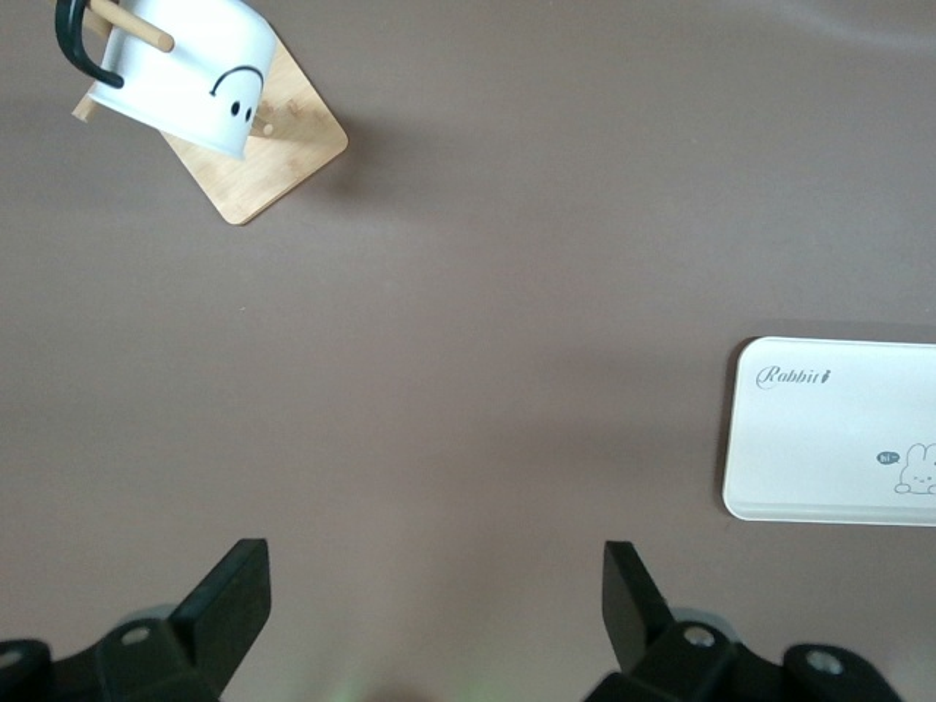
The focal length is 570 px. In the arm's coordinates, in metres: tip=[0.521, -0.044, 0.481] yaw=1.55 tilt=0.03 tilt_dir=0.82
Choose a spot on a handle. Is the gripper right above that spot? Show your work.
Handle: pixel (69, 47)
Where the gripper would land: (455, 366)
Offset right in the picture ≈ -0.196 m
Offset up in the picture ≈ 0.213 m
Picture right, in the arm's axes = (cos(yaw), sin(yaw)) = (cos(1.55), sin(1.55)) = (0.021, 1.000)
Picture up, in the arm's axes = (-sin(yaw), cos(yaw)) = (-1.000, 0.021)
Move = offset right × picture right + offset up × picture up = -0.196 × (0.021, 1.000) + 0.213 × (-1.000, 0.021) = (-0.217, -0.192) m
Goal = tip + move = (0.521, -0.044) + (-0.217, -0.192) = (0.304, -0.236) m
Length of the move = √((-0.217)² + (-0.192)²) = 0.290 m
Lined up (within 0.02 m)? 0.290 ≥ 0.02, so no
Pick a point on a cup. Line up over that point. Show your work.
Cup: pixel (196, 91)
Where the gripper would land: (455, 366)
Offset right in the picture ≈ -0.145 m
Offset up in the picture ≈ 0.201 m
Picture right, in the arm's axes = (cos(yaw), sin(yaw)) = (cos(1.55), sin(1.55)) = (0.021, 1.000)
Picture up, in the arm's axes = (-sin(yaw), cos(yaw)) = (-1.000, 0.021)
Move = offset right × picture right + offset up × picture up = -0.145 × (0.021, 1.000) + 0.201 × (-1.000, 0.021) = (-0.204, -0.141) m
Goal = tip + move = (0.521, -0.044) + (-0.204, -0.141) = (0.317, -0.185) m
Length of the move = √((-0.204)² + (-0.141)²) = 0.248 m
Lined up to begin with (within 0.02 m)? 0.248 ≥ 0.02, so no
